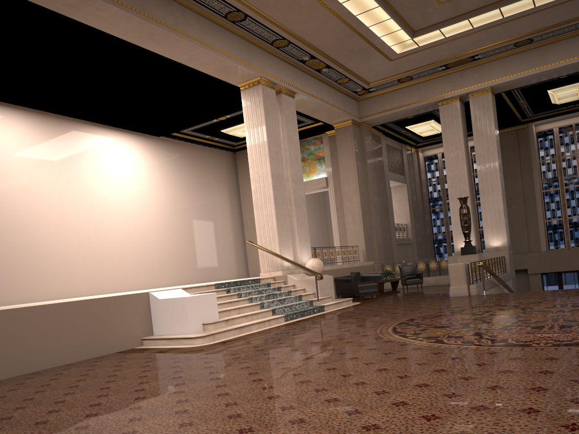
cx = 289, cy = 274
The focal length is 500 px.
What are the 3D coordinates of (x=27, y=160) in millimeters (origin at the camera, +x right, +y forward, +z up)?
(-7169, 13656, 3110)

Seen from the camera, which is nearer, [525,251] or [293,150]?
[293,150]

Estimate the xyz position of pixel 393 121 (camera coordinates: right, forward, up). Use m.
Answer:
(3.98, 19.12, 5.87)

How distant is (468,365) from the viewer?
469 centimetres

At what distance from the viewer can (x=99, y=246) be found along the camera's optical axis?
15335mm

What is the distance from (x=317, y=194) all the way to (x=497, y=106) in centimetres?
1098

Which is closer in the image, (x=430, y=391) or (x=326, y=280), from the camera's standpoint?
(x=430, y=391)

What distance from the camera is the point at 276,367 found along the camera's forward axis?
5.66 meters

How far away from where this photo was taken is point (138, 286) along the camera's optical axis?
16471mm

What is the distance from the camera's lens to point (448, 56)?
15844 mm

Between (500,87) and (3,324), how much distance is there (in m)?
16.1

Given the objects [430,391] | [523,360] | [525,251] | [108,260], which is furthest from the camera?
[525,251]

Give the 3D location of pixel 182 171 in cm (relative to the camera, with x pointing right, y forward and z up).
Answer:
(-402, 1870, 386)

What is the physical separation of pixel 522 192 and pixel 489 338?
18528 millimetres

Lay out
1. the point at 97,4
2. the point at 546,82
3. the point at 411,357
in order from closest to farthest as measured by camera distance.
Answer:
the point at 411,357
the point at 97,4
the point at 546,82

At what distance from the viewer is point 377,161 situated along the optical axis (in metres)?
20.0

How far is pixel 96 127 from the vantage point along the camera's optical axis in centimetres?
1564

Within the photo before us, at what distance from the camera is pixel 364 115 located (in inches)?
732

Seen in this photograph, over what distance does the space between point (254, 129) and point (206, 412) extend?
10.9m

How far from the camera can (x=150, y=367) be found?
21.7 feet

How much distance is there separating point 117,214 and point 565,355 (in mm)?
14223

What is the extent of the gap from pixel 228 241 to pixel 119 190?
18.2 feet

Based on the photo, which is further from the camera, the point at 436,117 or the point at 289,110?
the point at 436,117
